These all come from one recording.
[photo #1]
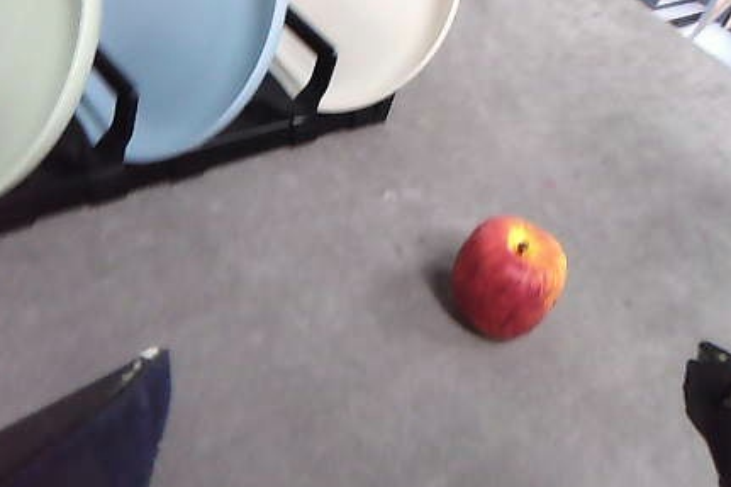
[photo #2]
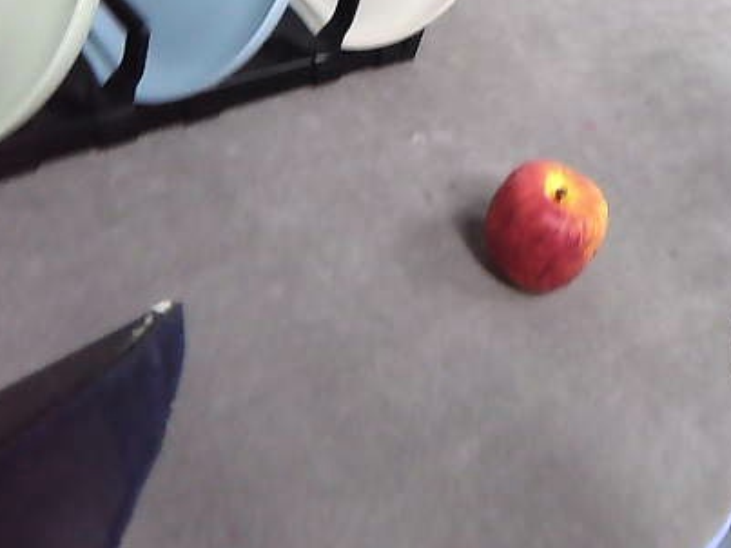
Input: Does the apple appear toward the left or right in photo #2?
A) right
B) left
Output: A
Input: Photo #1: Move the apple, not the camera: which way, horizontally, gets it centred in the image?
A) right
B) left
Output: B
